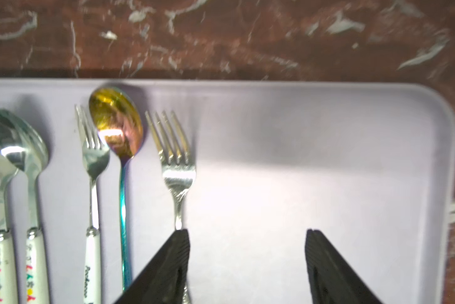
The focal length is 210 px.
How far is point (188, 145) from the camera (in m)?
0.167
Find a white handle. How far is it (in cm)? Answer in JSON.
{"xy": [5, 270], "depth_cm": 17.8}
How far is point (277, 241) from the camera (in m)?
0.168
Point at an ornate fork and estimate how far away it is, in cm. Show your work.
Pixel: (177, 161)
Edges: (162, 170), (194, 162)
Span in pixels = √((194 − 162)² + (170 − 162)²) = 33 px
Physical span ≈ 2.8 cm
Distance from the camera = focal length × physical span / span in pixels = 210 × 2.8 / 33 = 17.8 cm
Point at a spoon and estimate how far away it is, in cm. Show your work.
Pixel: (24, 150)
Edges: (15, 115), (47, 283)
Span in pixels = √((47 − 15)² + (283 − 115)²) = 171 px
Physical span ≈ 13.9 cm
Distance from the camera = focal length × physical span / span in pixels = 210 × 13.9 / 171 = 17.1 cm
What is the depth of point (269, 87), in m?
0.157
